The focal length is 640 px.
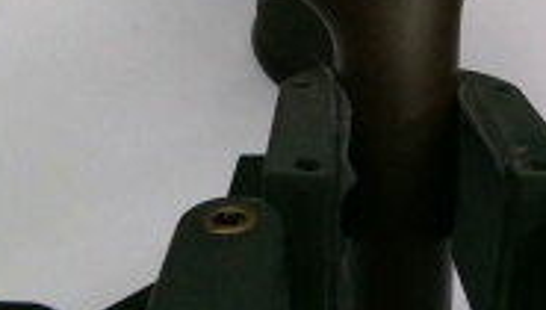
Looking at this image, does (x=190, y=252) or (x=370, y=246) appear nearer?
(x=190, y=252)

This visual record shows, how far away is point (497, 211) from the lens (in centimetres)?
7.7

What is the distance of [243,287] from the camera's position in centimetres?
6.3

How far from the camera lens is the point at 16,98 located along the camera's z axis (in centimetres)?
24.2

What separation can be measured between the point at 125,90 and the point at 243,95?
4.4 centimetres

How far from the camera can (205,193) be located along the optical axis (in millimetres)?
221

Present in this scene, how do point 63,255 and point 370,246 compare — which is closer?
point 370,246

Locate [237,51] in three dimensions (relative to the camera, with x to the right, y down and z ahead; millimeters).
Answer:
(-14, -43, 266)

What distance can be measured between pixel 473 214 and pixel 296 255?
0.027 metres

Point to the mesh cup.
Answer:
(293, 28)

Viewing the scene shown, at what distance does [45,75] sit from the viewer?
9.87 inches

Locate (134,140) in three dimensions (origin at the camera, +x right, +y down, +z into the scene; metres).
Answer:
(-0.048, -0.005, 0.234)

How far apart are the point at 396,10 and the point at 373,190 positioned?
27 mm

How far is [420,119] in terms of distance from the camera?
3.65 inches

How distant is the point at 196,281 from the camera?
2.54 inches

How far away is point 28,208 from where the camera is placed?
21.4 cm

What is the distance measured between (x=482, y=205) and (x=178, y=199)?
0.486 feet

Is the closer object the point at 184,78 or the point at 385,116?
the point at 385,116
